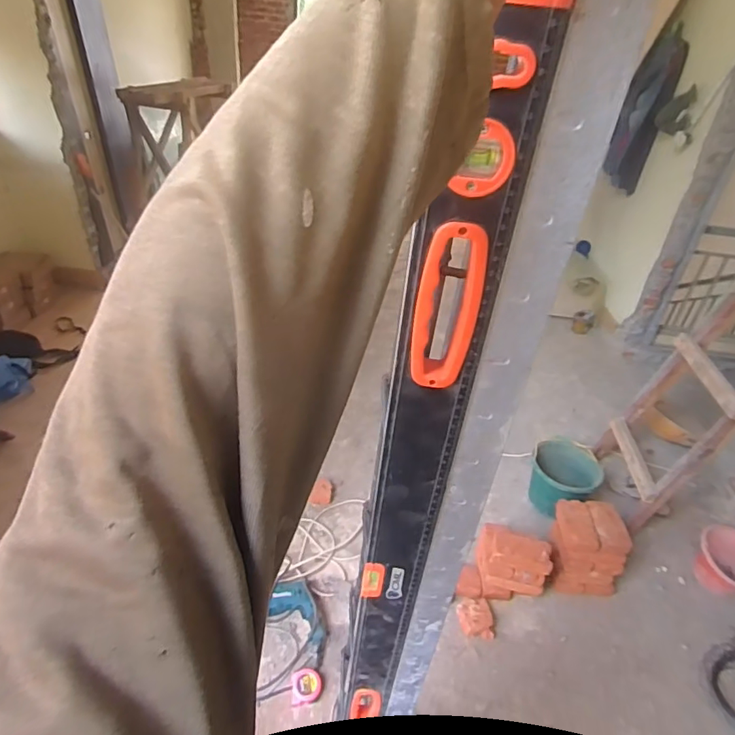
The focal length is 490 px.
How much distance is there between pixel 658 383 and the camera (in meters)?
2.015

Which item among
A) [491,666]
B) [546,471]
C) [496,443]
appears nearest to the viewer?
[496,443]

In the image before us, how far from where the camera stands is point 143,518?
0.462 ft

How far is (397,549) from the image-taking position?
1.620ft

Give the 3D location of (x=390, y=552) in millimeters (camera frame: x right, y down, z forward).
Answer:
(23, 186, 496)

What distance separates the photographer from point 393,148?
16.2 centimetres

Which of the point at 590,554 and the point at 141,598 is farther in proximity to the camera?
the point at 590,554

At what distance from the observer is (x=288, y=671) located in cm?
145.8

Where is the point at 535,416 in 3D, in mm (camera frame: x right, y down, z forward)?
(840, 247, 2476)

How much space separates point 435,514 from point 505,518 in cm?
179.1

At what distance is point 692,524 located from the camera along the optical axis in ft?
6.909

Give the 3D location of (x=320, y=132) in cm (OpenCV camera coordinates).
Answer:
(-1.4, -7.0, 14.7)

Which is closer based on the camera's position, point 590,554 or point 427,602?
point 427,602

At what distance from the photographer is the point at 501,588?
5.633 ft

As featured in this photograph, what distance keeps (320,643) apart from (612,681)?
93.1 cm

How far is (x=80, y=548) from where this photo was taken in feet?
0.455

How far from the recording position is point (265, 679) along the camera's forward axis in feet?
4.657

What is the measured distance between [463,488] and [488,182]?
25.9 centimetres

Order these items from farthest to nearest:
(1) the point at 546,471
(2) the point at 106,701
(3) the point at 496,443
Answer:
(1) the point at 546,471 → (3) the point at 496,443 → (2) the point at 106,701

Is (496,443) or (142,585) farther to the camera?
(496,443)

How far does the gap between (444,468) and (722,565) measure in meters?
2.111

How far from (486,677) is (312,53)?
1.829 metres

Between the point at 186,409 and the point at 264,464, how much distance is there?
3.0cm
